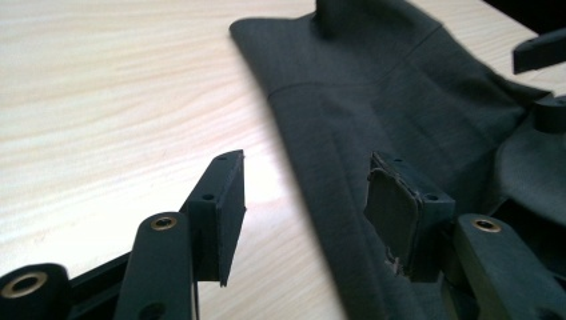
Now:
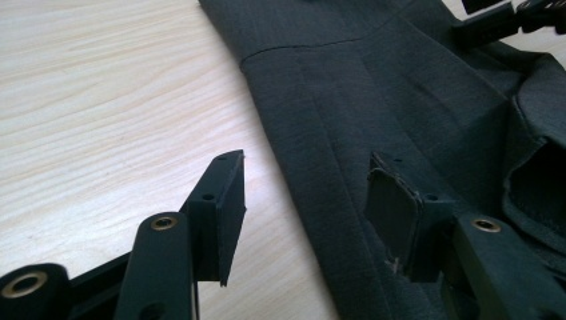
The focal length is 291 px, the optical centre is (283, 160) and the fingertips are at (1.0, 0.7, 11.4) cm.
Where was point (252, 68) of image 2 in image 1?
[279, 102]
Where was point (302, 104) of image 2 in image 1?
[321, 137]
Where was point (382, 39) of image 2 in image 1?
[391, 83]
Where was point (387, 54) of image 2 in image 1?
[395, 96]
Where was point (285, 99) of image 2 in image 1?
[306, 132]
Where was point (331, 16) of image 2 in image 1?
[347, 58]
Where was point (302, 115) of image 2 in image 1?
[321, 147]
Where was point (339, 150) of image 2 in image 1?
[352, 180]
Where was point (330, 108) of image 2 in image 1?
[345, 143]
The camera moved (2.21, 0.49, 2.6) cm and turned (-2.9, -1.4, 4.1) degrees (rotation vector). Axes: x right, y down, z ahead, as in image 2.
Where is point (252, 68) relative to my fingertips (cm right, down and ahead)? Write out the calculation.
In image 1: (279, 102)
Lens distortion: small
Corrected for the turn = (279, 102) rotated by (2.9, 1.4, -4.1) degrees = (281, 87)
Parallax in x = 281 - 252 = 29 px
Pixels from centre = 281 - 283 = -2 px
Depth = (focal length * move right - pixels from centre * move ahead) / parallax = (291 * 2.21 - (-2) * 2.6) / 29 = (643.11 - (-5.2)) / 29 = 648.31 / 29 = 22.4 cm
Right of the camera = (x - centre x) * depth / focal length = (252 - 283) * 22.4 / 291 = -2.4 cm
Down from the camera = (y - centre y) * depth / focal length = (68 - 160) * 22.4 / 291 = -7.1 cm
Offset = (right, down, depth) - fingertips = (-2.4, -7.1, 22.4) - (1.0, 0.7, 11.4) = (-3.4, -7.8, 11.0) cm
Would closing now pinch that exact spot? no
